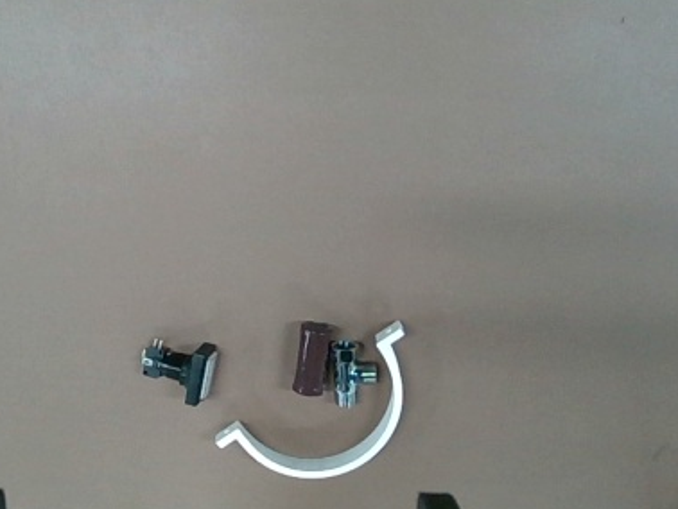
Tell me the distance between the camera and the surface at (156,301). [centimeters] Just the number. 61.6
Does the white curved strip @ (363,454) sit beyond the 41 cm mark from the camera? Yes
quick q: the surface at (311,194) under 140 cm from the cam? Yes
How far is the surface at (347,346) from the surface at (86,60)? [centimeters] Just the number. 33.4
How far does the surface at (86,60) lie from the point of view of this shot? [centimeters] Just the number. 57.1
distance the surface at (311,194) and the white curved strip @ (363,454)
[centimeters] Just the number. 24.0
Depth reading at the surface at (29,441)? [centimeters] Just the number. 63.7
